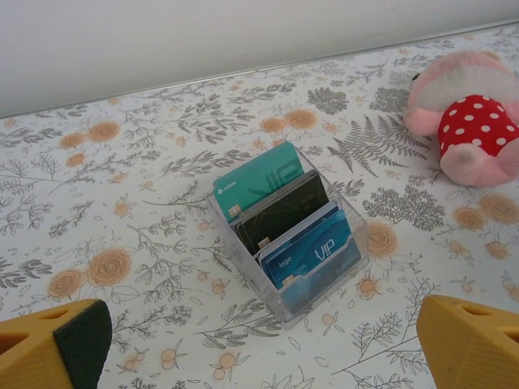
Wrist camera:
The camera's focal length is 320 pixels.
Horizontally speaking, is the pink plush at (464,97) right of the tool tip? Yes
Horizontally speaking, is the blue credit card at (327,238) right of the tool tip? Yes
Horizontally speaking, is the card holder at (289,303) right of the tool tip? Yes
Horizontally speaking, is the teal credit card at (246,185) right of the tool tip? No
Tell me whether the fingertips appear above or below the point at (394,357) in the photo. Above
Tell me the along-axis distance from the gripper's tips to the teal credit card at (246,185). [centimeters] About 18.8 cm
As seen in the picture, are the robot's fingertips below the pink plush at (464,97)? Yes
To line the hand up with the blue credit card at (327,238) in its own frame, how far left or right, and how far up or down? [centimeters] 5.8 cm right / 8.1 cm down
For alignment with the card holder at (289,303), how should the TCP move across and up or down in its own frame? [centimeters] 2.3 cm right / 11.7 cm down
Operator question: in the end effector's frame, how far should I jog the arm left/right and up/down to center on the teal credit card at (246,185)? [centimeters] 1.3 cm left / 4.2 cm down
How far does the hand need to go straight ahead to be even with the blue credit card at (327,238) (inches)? About 6.5 in
